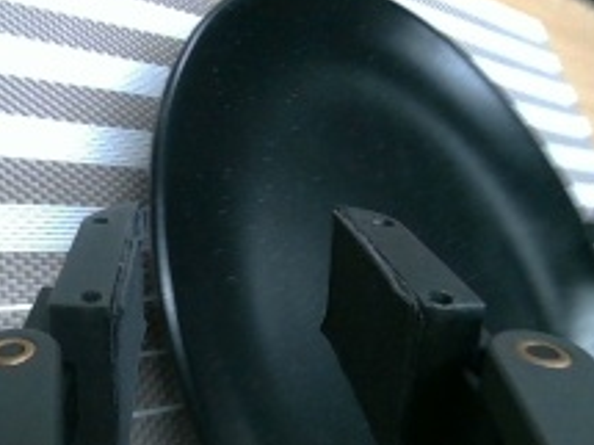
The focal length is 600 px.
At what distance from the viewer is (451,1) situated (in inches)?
13.30

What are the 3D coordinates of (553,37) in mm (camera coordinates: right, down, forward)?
(165, -122, 431)

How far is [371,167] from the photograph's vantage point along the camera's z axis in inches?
8.06

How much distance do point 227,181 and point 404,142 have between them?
3.52 inches

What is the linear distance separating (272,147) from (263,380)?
69 millimetres

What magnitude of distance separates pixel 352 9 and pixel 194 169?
0.100 m

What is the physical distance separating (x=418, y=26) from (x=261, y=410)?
0.154 m

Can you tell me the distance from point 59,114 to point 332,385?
9.7cm

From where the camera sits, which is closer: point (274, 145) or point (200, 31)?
point (200, 31)

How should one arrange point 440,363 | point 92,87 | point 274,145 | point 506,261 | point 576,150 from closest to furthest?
point 440,363, point 92,87, point 274,145, point 506,261, point 576,150

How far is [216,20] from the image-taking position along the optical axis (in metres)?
0.148

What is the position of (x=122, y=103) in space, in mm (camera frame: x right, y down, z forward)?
(-47, -32, 156)

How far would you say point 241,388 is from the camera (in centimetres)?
12.3

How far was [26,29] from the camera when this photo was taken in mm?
142

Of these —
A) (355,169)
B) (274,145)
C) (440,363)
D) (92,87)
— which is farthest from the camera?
(355,169)

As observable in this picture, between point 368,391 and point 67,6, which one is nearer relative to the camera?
point 368,391

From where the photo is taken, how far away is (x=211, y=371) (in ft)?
0.378

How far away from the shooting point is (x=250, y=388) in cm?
12.6

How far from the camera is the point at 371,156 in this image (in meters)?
0.206

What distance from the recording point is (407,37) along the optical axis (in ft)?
0.726

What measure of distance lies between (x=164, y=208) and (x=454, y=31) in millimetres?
261

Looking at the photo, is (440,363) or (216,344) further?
(216,344)

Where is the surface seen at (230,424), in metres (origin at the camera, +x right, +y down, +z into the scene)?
(-0.013, 0.039, 0.115)
